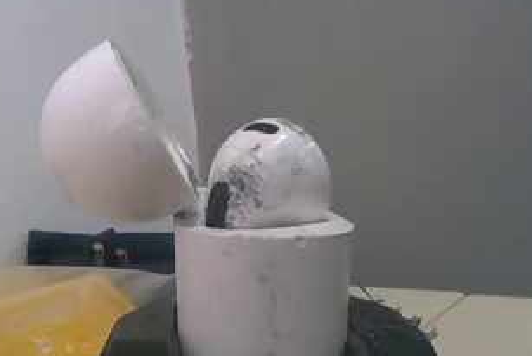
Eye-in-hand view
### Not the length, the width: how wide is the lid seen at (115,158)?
0.5 in.

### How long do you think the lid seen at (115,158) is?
0.8 in.

